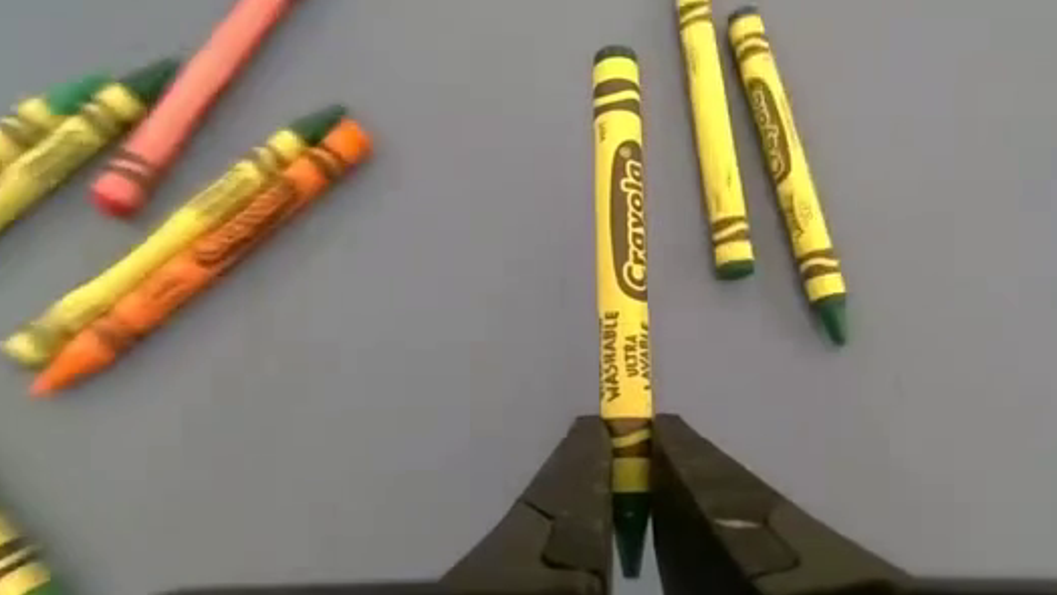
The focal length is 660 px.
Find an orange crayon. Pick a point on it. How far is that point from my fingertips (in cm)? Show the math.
Where the fingertips would meet: pixel (630, 459), depth: about 10.9 cm
Orange crayon: pixel (206, 259), depth: about 14.9 cm
Ahead = object depth - fingertip depth = 14.9 - 10.9 = 4.0 cm
Right of the fingertips: about -9.2 cm
Down from the fingertips: about -3.9 cm
Distance = sqrt(ahead^2 + right^2 + down^2) = sqrt(4.0^2 + (-9.2)^2 + (-3.9)^2) = 10.8 cm
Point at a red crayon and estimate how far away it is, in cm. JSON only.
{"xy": [148, 154], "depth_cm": 15.3}
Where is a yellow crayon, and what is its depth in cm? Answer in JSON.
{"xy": [713, 126], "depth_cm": 16.4}
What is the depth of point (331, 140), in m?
0.156
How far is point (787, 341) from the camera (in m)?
0.160
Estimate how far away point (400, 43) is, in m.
0.170
